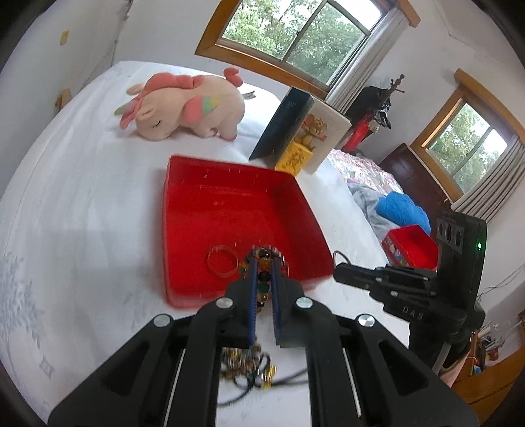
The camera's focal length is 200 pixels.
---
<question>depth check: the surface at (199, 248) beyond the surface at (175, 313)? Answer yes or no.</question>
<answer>yes</answer>
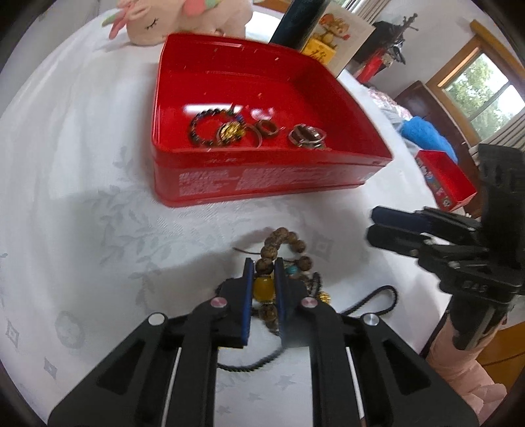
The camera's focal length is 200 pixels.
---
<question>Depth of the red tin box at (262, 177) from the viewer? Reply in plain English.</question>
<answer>From where the picture was taken, the red tin box at (262, 177) is about 0.150 meters away.</answer>
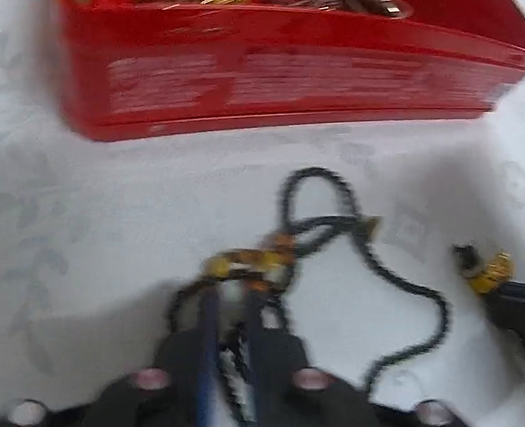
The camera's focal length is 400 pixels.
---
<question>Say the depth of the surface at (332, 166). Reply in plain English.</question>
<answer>The range from the camera to the surface at (332, 166) is 0.175 meters.</answer>
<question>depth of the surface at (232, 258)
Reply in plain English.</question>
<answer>The depth of the surface at (232, 258) is 0.142 meters.</answer>
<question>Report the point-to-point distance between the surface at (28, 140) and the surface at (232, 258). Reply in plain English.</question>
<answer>The surface at (28, 140) and the surface at (232, 258) sit about 0.093 meters from each other.</answer>
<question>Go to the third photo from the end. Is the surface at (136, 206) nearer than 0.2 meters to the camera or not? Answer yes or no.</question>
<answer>no</answer>
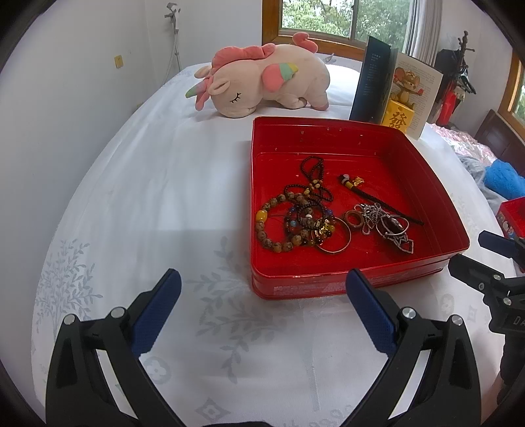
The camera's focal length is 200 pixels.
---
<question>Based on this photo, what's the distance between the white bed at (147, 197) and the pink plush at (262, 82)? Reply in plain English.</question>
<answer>As the crow flies, the white bed at (147, 197) to the pink plush at (262, 82) is 0.290 meters.</answer>
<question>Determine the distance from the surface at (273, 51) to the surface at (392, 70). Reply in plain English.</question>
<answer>The segment joining the surface at (273, 51) and the surface at (392, 70) has a length of 0.242 meters.</answer>
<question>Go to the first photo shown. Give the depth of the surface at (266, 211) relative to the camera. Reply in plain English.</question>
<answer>The surface at (266, 211) is at a depth of 0.413 meters.</answer>
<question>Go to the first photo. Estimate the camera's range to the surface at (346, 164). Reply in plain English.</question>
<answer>The depth of the surface at (346, 164) is 1.851 meters.</answer>
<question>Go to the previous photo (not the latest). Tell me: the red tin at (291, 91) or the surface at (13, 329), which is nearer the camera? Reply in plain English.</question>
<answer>Checking the red tin at (291, 91) against the surface at (13, 329), the one with less depth is the surface at (13, 329).</answer>
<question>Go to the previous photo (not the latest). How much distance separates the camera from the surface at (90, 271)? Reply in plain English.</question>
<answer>The surface at (90, 271) is at a depth of 0.128 meters.</answer>
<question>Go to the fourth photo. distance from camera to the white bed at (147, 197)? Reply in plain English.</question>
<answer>The camera is separated from the white bed at (147, 197) by 0.267 meters.</answer>
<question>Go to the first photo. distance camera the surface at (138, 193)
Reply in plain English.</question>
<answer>The distance from the camera to the surface at (138, 193) comes out to 0.295 meters.</answer>
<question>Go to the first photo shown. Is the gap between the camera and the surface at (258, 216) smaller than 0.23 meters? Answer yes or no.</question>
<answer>no</answer>
